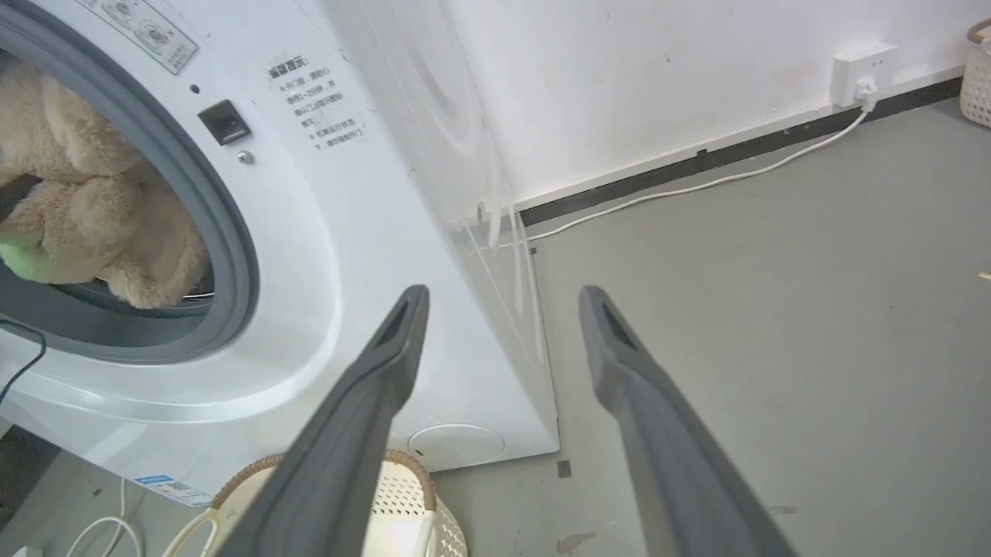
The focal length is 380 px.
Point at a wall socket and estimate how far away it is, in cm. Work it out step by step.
Location: (862, 63)
Endpoints: (831, 82), (895, 67)
Size in pixels = sqrt((895 - 831)^2 + (82 - 67)^2) = 66 px
Physical size ≈ 11.0 cm
Depth = focal length * physical size / size in pixels = 380 * 11.0 / 66 = 63.3 cm
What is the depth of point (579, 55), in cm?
65.6
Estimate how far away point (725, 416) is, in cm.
45.2
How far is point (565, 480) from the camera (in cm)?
46.2
